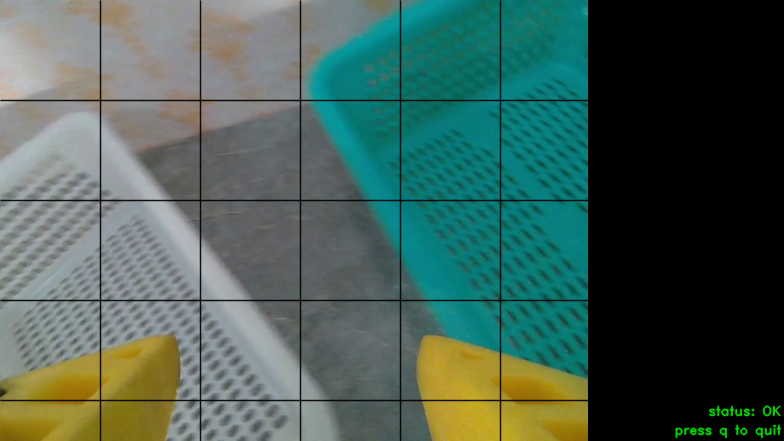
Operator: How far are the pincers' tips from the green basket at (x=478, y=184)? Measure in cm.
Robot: 25.9
